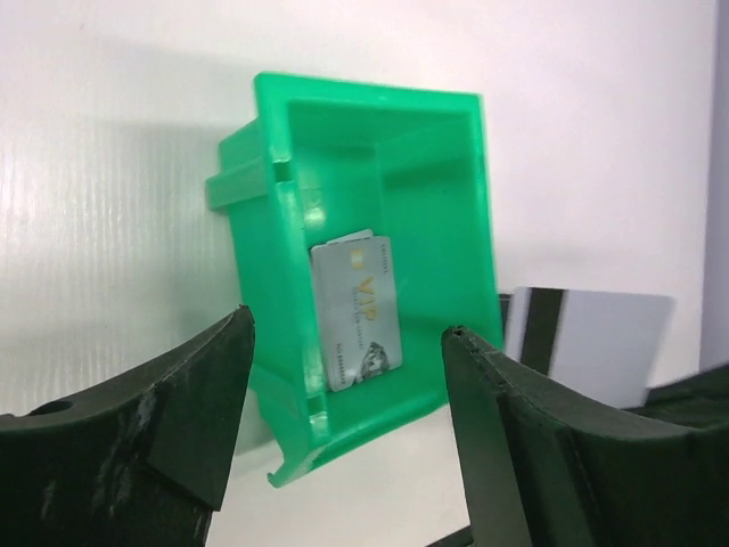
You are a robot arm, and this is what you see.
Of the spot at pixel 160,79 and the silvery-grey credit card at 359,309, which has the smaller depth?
The spot at pixel 160,79 is closest.
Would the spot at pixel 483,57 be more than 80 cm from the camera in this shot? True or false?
False.
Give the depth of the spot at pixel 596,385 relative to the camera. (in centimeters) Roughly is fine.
I'd say 17 cm.
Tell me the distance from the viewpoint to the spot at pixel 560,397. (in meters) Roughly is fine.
Close to 0.08 m.
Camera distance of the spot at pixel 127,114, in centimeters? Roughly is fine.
Looks like 20 cm.
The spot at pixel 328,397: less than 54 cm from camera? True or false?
True.
